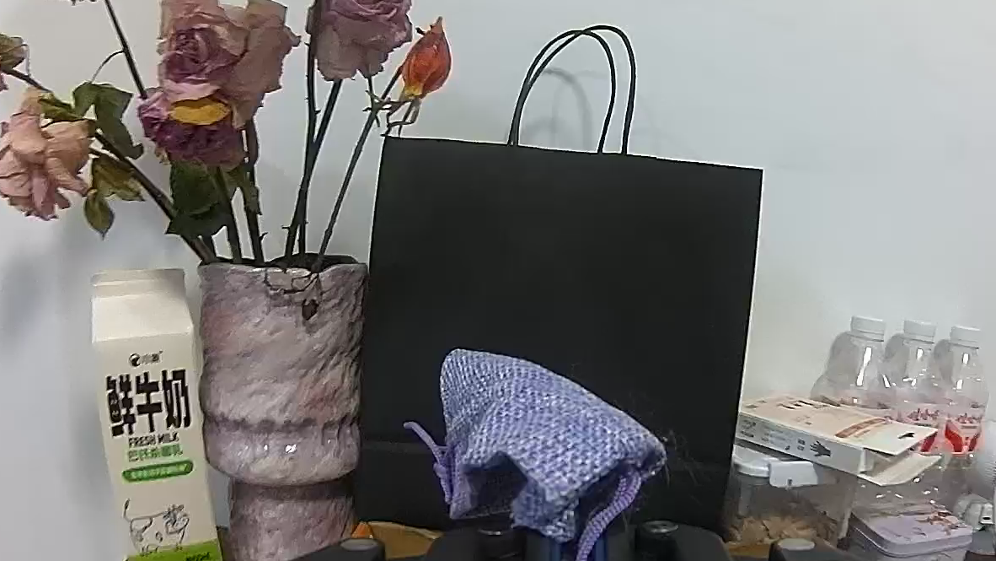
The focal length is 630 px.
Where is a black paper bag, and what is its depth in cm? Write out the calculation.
Position in the image: (564, 340)
Edge pixels: (365, 327), (745, 354)
Size in pixels = sqrt((745 - 365)**2 + (354 - 327)**2) = 381 px
True size ~ 24.8 cm
Distance = focal length * true size / size in pixels = 630 * 24.8 / 381 = 41.0 cm
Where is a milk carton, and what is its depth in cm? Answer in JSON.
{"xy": [156, 433], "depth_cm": 33.6}
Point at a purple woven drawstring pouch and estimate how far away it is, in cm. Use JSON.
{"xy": [543, 445], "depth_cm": 12.0}
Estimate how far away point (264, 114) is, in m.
0.46
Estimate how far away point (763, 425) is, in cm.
45.9
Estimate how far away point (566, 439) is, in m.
0.12
